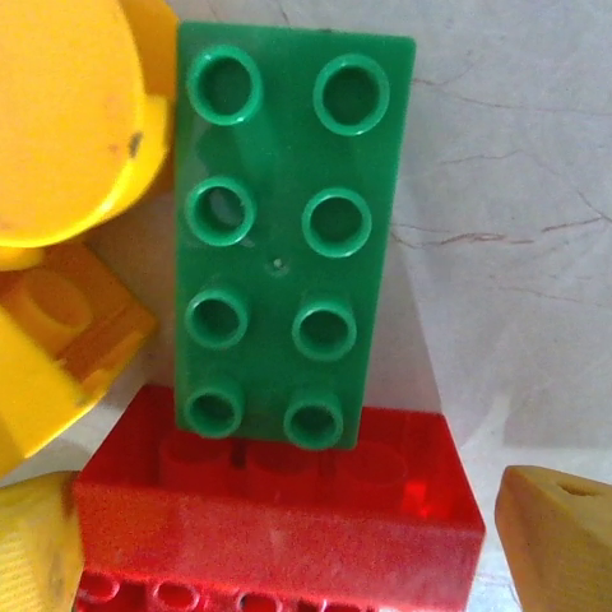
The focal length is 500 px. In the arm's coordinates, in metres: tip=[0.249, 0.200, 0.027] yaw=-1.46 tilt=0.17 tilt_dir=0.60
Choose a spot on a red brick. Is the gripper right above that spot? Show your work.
Red brick: pixel (278, 517)
Going straight down, the gripper lands at: (292, 496)
Offset right in the picture ≈ -0.001 m
Offset up in the picture ≈ 0.009 m, after correcting for the viewing angle (in raw pixels, the point is below the landing spot)
Picture right, in the arm's axes = (cos(yaw), sin(yaw)) = (cos(-1.46), sin(-1.46)) = (0.111, -0.994)
Picture up, in the arm's axes = (-sin(yaw), cos(yaw)) = (0.994, 0.111)
Move = offset right × picture right + offset up × picture up = -0.001 × (0.111, -0.994) + 0.009 × (0.994, 0.111) = (0.009, 0.002) m
Target = tip + move = (0.249, 0.200) + (0.009, 0.002) = (0.258, 0.202) m
Distance to move = √(0.009² + 0.002²) = 0.009 m
Lined up (within 0.02 m)? 0.009 < 0.02, so yes
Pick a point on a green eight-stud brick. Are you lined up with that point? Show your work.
Green eight-stud brick: pixel (284, 230)
Going straight down, the gripper lands at: (292, 496)
Offset right in the picture ≈ 0.000 m
Offset up in the picture ≈ 0.050 m
Picture right, in the arm's axes = (cos(yaw), sin(yaw)) = (cos(-1.46), sin(-1.46)) = (0.111, -0.994)
Picture up, in the arm's axes = (-sin(yaw), cos(yaw)) = (0.994, 0.111)
Move = offset right × picture right + offset up × picture up = 0.000 × (0.111, -0.994) + 0.050 × (0.994, 0.111) = (0.050, 0.006) m
Target = tip + move = (0.249, 0.200) + (0.050, 0.006) = (0.299, 0.206) m
Distance to move = √(0.050² + 0.006²) = 0.050 m
Lined up (within 0.02 m)? 0.050 ≥ 0.02, so no
